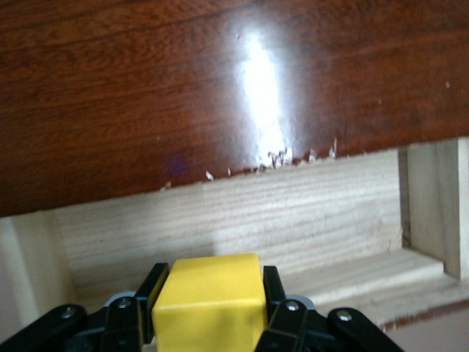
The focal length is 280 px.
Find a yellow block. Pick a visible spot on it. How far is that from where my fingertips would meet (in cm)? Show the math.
Where the fingertips would meet: at (217, 280), depth ≈ 16.4 cm
Yellow block: at (211, 296), depth ≈ 12.5 cm
Forward = object depth − fingertip depth = 12.5 − 16.4 = -3.9 cm
Right of the fingertips ≈ 0.0 cm
Down from the fingertips ≈ -0.7 cm
Total distance = √(forward² + right² + down²) = √((-3.9)² + 0.0² + (-0.7)²) = 4.0 cm
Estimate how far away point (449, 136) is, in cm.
16.7
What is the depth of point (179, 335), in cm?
12.0
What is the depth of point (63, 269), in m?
0.212
